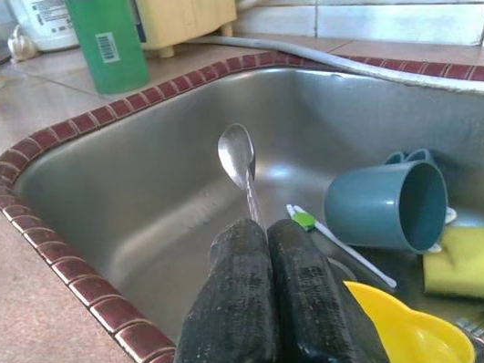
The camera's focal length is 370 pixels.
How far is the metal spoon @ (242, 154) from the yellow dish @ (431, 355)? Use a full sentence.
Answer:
The Euclidean distance from the metal spoon @ (242, 154) to the yellow dish @ (431, 355) measures 0.161m.
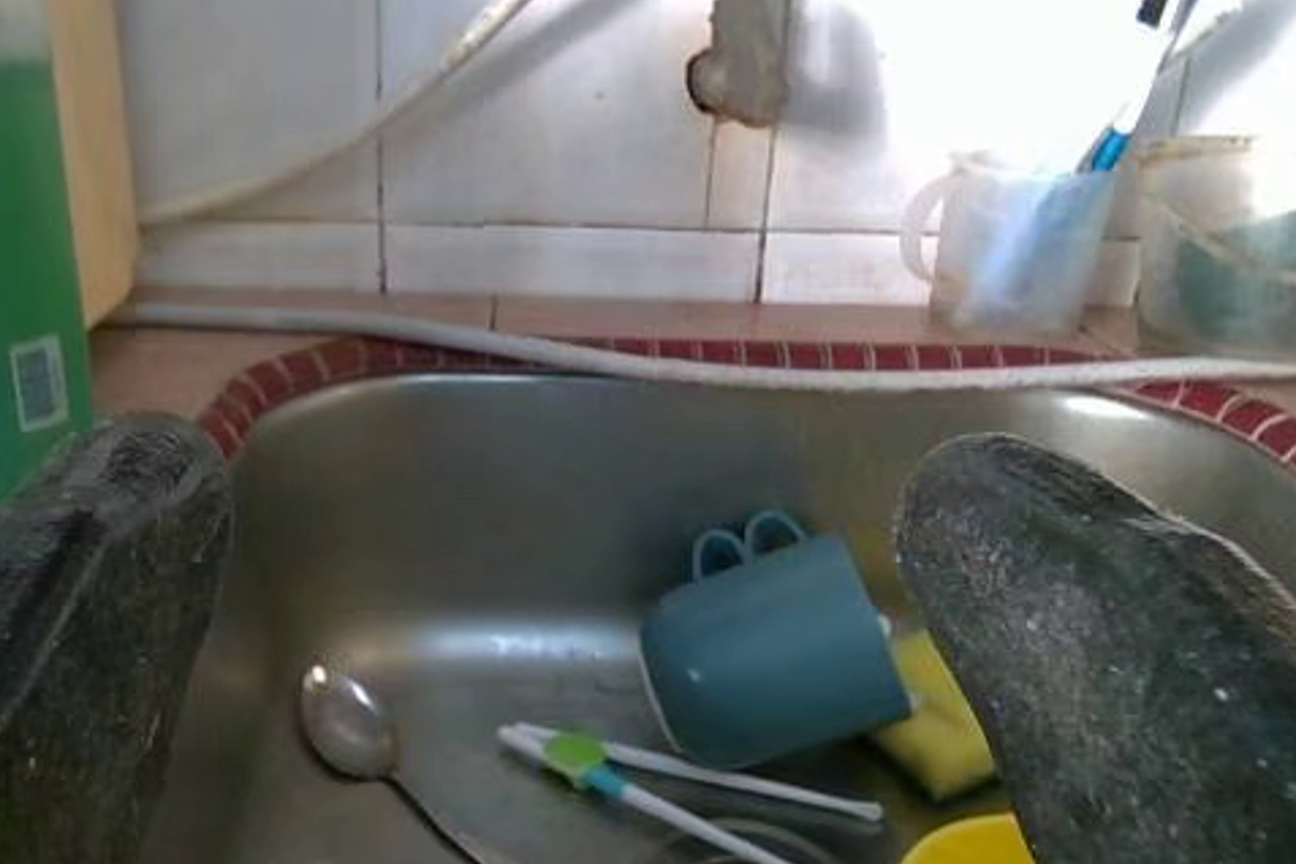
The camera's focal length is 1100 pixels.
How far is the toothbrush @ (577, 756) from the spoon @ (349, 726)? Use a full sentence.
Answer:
The Euclidean distance from the toothbrush @ (577, 756) to the spoon @ (349, 726) measures 0.097m.
